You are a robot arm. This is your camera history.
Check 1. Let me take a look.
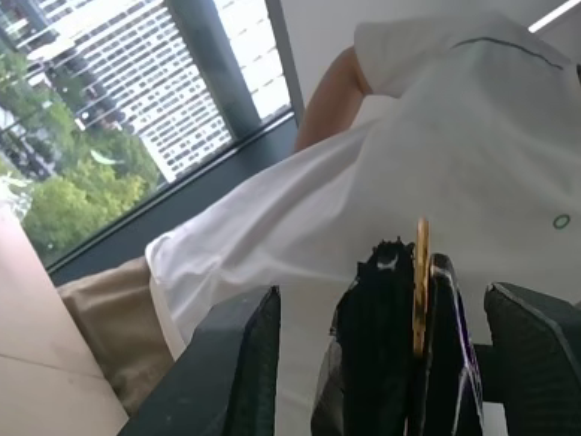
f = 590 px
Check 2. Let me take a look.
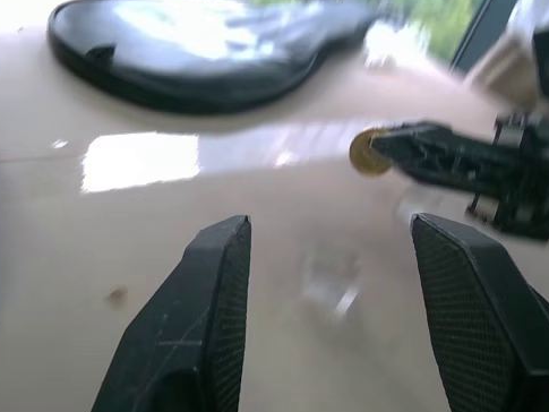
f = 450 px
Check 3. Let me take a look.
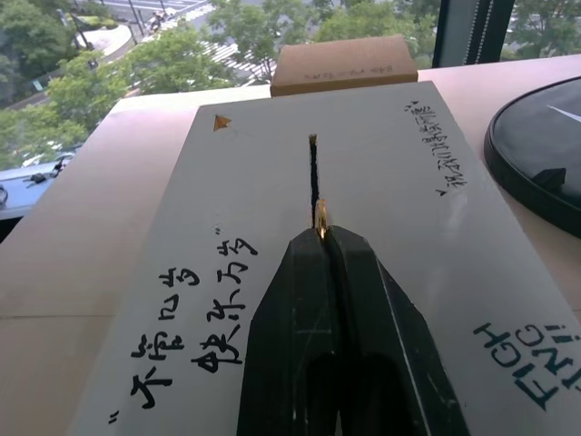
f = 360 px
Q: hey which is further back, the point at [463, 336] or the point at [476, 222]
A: point at [476, 222]
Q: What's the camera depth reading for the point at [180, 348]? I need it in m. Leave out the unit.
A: 0.093
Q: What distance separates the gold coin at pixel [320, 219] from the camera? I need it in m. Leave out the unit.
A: 0.106
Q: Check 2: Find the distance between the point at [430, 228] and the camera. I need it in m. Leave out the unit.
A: 0.092
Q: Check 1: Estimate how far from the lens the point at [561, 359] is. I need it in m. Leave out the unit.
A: 0.073
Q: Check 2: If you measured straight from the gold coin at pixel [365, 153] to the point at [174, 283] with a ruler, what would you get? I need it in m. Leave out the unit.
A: 0.152
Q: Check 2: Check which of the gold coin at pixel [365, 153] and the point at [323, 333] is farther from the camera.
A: point at [323, 333]
